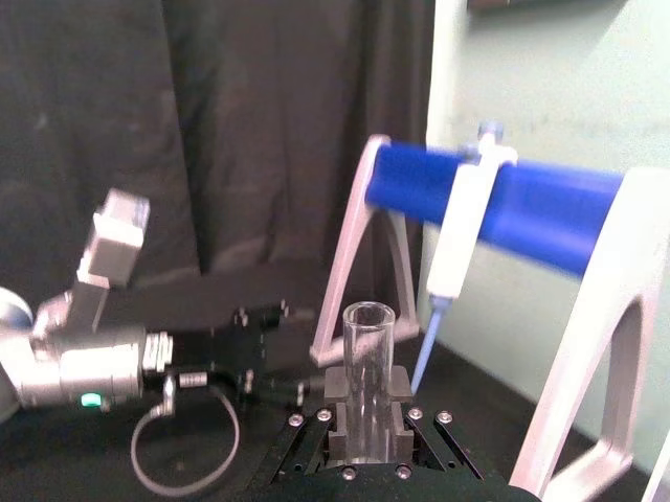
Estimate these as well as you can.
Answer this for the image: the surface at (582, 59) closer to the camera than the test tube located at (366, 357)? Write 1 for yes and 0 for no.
0
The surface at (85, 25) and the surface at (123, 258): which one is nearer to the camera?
surface at (123, 258)
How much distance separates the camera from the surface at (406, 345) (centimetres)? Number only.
57.7
